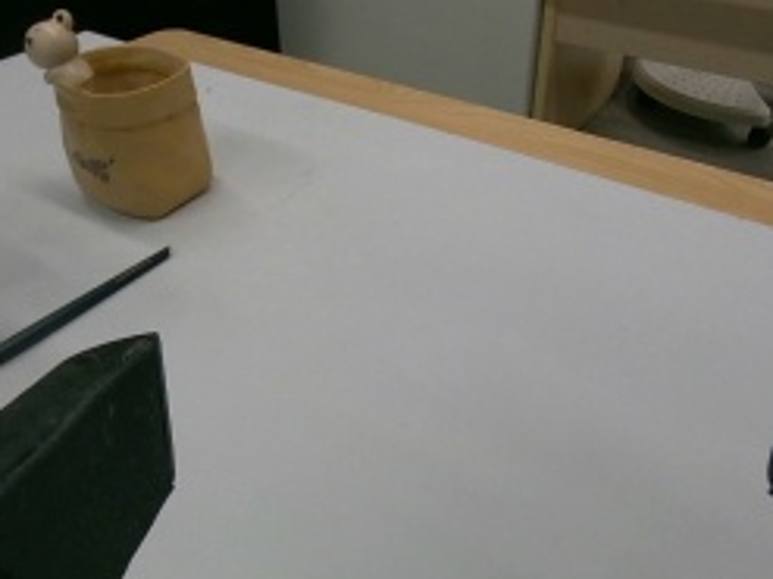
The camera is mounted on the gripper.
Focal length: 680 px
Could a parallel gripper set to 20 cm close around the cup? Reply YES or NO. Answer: YES
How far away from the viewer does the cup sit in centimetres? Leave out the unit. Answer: 36.0
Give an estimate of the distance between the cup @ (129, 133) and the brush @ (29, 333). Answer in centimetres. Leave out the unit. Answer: 11.8
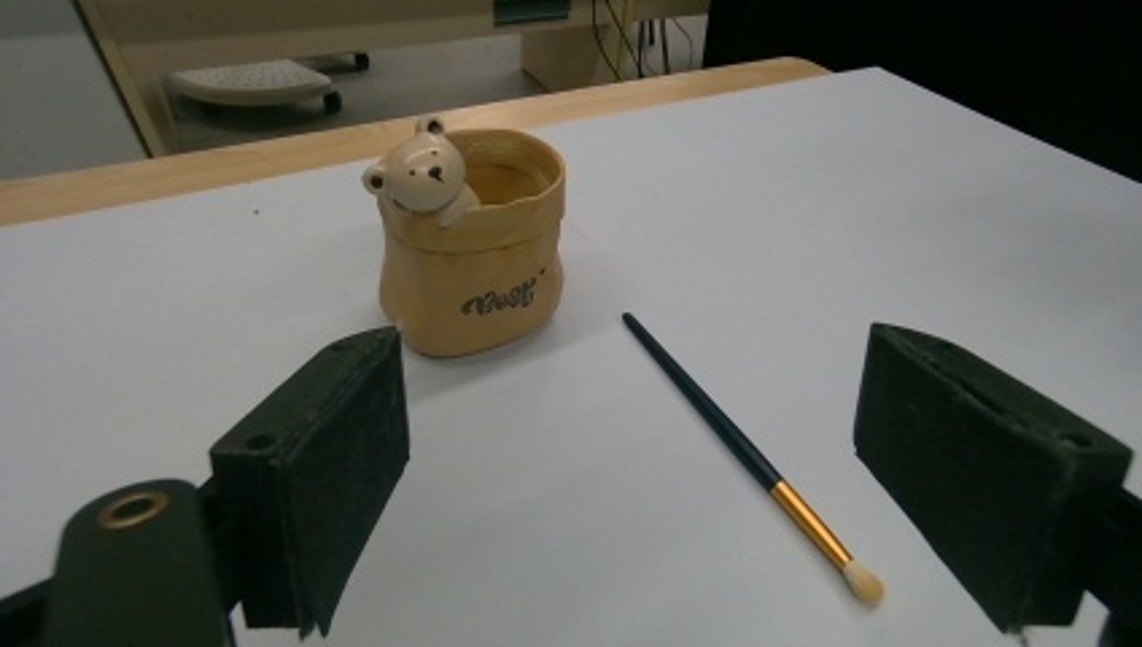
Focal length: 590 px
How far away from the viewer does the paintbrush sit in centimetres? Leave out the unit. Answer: 23.6
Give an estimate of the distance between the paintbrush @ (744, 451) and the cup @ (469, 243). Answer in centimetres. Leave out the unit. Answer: 13.7
